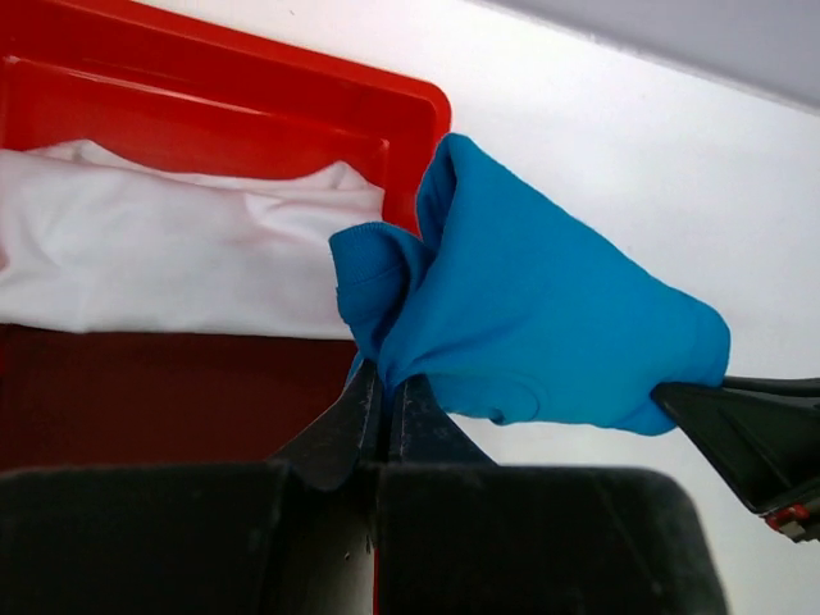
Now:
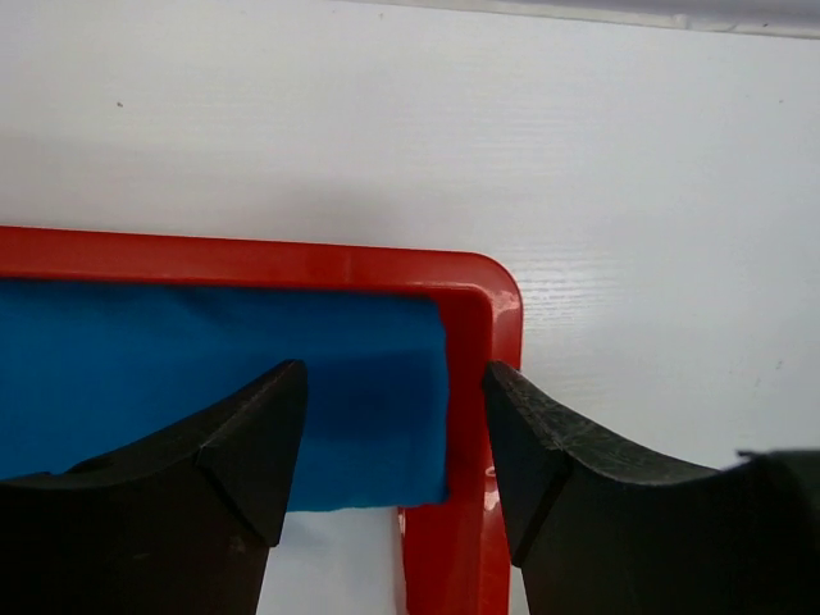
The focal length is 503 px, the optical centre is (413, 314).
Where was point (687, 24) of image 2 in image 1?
[596, 39]
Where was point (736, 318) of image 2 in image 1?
[607, 213]
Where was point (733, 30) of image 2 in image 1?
[620, 48]
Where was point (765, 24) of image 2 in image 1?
[638, 49]
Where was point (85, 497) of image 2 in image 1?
on the gripper
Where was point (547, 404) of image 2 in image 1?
on the gripper
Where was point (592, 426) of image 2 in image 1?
on the gripper
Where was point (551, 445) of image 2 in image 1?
on the gripper
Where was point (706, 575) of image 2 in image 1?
on the gripper
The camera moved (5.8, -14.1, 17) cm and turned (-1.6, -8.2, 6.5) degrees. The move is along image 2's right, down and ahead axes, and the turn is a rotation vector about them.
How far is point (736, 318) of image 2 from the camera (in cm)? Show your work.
Same point in image 1: (607, 213)
Lens distortion: small
Corrected for the turn = (607, 213) rotated by (1.6, 8.2, -6.5) degrees = (682, 164)
Shift in y = 164 − 318 = -154 px
Pixels from centre = 164 − 314 = -150 px
Depth = (focal length × move down − pixels from centre × move ahead) ÷ shift = (503 × (-14.1) − (-150) × 17) ÷ (-154) = (-7092.3 − (-2550)) ÷ (-154) = -4542.3 ÷ (-154) = 29.5 cm
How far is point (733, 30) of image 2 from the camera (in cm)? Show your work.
Same point in image 1: (620, 48)
Lens distortion: small
Corrected for the turn = (620, 48) rotated by (1.6, 8.2, -6.5) degrees = (678, -18)
Shift in x = 678 − 733 = -55 px
Pixels from centre = 678 − 413 = 265 px
Depth = (focal length × move right − pixels from centre × move ahead) ÷ shift = (503 × 5.8 − 265 × 17) ÷ (-55) = (2917.4 − 4505) ÷ (-55) = -1587.6 ÷ (-55) = 28.9 cm
